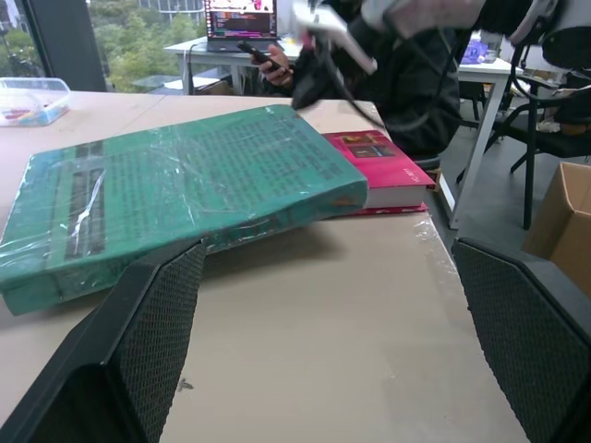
I want to know how far the cardboard box located at (559, 217) is from the camera. Roughly is fine. Say it as you would aloud. -> Forty inches
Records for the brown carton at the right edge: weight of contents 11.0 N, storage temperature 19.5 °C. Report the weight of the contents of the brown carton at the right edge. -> 11.0 N
How far is it from the spot at pixel (235, 292) over to the cardboard box located at (559, 217)? Roughly is fine. Say it as you would aloud. -> Forty-three inches
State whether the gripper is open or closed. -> Open
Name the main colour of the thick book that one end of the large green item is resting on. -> Red
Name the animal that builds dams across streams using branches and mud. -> Beaver
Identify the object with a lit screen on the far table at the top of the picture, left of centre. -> It is a laptop.
